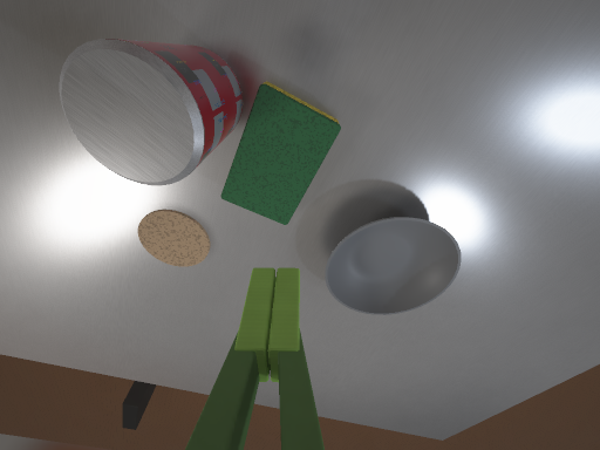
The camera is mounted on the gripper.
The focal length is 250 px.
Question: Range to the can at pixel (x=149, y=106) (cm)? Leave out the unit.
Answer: 12.9

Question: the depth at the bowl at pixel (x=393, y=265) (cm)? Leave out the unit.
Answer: 32.6

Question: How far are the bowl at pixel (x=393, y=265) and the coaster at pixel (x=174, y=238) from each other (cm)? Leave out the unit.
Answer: 27.6

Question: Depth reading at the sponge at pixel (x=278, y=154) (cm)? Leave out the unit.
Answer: 22.8

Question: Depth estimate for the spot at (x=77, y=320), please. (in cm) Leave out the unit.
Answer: 41.4

